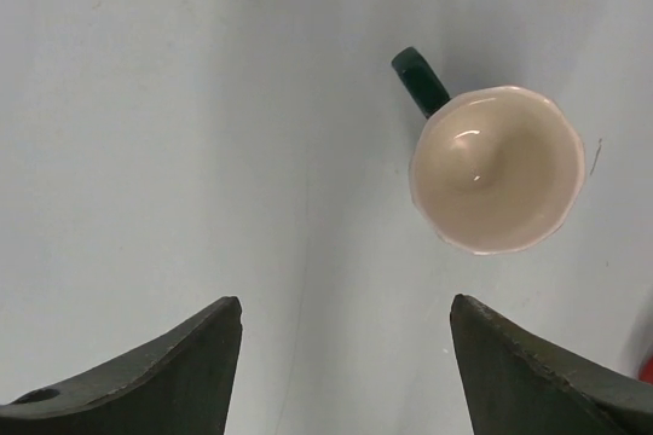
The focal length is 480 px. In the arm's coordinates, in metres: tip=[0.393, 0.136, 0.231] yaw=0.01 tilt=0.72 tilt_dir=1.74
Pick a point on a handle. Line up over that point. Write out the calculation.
Handle: pixel (417, 76)
Where the gripper would land: (386, 221)
Gap right in the image ≈ 0.021 m
Gap up in the image ≈ 0.087 m
Image right, in the arm's axes = (cos(yaw), sin(yaw)) = (cos(0.01), sin(0.01)) = (1.000, 0.010)
Image up, in the arm's axes = (-sin(yaw), cos(yaw)) = (-0.010, 1.000)
Move = gap right × image right + gap up × image up = 0.021 × (1.000, 0.010) + 0.087 × (-0.010, 1.000) = (0.020, 0.087) m
Target = tip + move = (0.393, 0.136) + (0.020, 0.087) = (0.413, 0.223) m
Distance to move = √(0.020² + 0.087²) = 0.089 m
Lined up already (within 0.02 m)? 0.089 ≥ 0.02, so no
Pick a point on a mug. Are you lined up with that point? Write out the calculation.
Mug: pixel (497, 164)
Where the gripper would land: (386, 221)
Gap right in the image ≈ 0.076 m
Gap up in the image ≈ 0.041 m
Image right, in the arm's axes = (cos(yaw), sin(yaw)) = (cos(0.01), sin(0.01)) = (1.000, 0.010)
Image up, in the arm's axes = (-sin(yaw), cos(yaw)) = (-0.010, 1.000)
Move = gap right × image right + gap up × image up = 0.076 × (1.000, 0.010) + 0.041 × (-0.010, 1.000) = (0.076, 0.042) m
Target = tip + move = (0.393, 0.136) + (0.076, 0.042) = (0.469, 0.178) m
Distance to move = √(0.076² + 0.042²) = 0.087 m
Lined up (within 0.02 m)? 0.087 ≥ 0.02, so no
